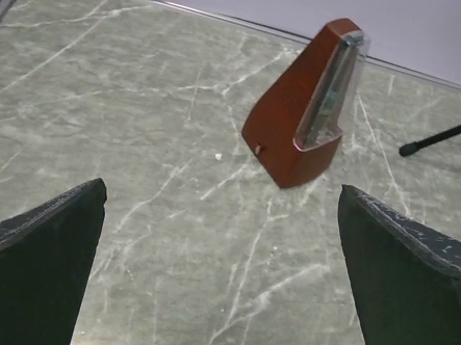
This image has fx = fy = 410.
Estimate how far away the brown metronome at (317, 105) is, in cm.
50.3
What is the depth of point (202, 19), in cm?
68.3
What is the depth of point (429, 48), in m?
0.742
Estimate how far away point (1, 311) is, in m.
0.085
